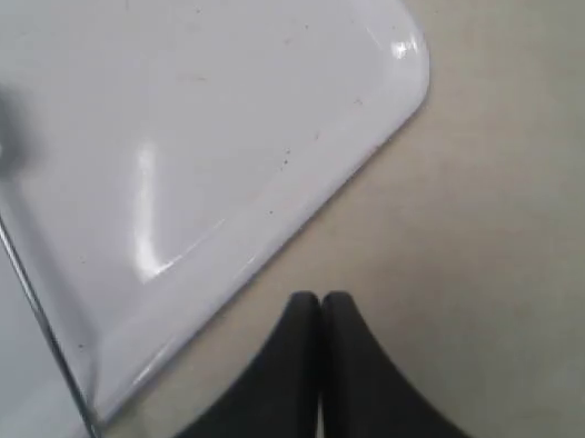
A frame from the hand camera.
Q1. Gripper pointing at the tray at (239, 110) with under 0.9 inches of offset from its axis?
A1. no

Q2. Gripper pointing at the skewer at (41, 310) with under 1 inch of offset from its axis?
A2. no

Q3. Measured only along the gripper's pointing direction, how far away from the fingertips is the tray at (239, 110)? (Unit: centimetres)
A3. about 10.2 centimetres

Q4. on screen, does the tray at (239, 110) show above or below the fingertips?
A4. above

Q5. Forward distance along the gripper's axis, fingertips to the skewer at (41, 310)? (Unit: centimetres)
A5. about 3.8 centimetres

